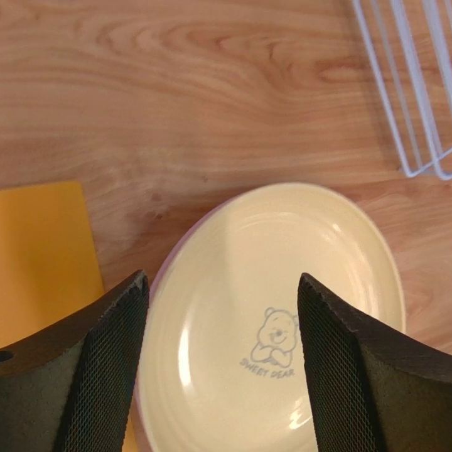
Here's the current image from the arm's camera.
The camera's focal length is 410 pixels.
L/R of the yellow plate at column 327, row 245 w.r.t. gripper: Right.
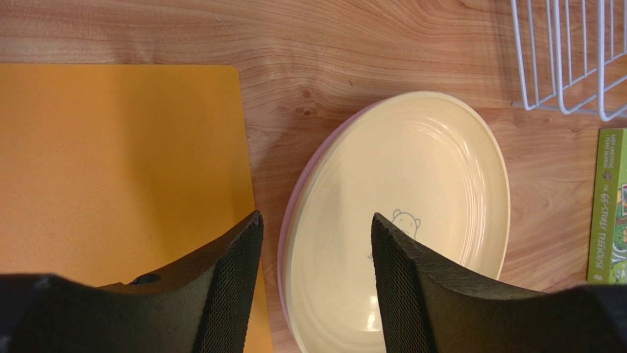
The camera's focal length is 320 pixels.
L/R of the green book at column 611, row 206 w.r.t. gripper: Right.
